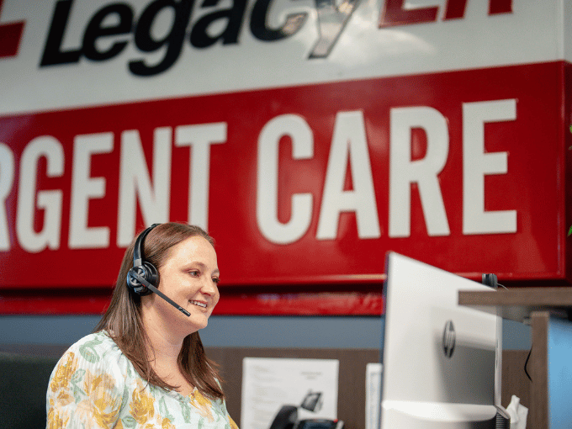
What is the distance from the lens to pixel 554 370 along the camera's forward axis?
1019mm

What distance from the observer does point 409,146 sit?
2.29 meters

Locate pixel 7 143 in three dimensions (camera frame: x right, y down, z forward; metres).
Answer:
(-0.99, -0.25, 2.74)

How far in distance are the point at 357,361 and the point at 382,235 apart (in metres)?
0.37

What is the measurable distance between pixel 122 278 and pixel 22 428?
36cm

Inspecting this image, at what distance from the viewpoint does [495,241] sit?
2.16 metres

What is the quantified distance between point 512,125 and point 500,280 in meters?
0.44

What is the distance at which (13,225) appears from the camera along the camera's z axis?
2.68m

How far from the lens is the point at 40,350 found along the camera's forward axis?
2482 millimetres

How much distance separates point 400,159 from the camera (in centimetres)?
229

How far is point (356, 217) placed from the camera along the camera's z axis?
2308 millimetres

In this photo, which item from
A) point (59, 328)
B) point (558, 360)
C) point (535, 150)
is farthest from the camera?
point (59, 328)

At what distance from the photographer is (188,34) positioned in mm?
2597

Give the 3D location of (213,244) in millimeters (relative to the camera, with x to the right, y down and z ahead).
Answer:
(-166, 68, 1769)

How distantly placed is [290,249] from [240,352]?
35 centimetres

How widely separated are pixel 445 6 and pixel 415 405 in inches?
62.7

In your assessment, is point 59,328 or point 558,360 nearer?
point 558,360

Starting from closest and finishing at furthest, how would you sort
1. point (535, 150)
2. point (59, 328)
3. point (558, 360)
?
point (558, 360)
point (535, 150)
point (59, 328)

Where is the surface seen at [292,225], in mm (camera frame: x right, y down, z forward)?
(19, 35, 2372)

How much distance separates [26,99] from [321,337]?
1356 mm

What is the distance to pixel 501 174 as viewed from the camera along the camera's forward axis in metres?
2.18

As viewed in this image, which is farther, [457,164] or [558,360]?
[457,164]
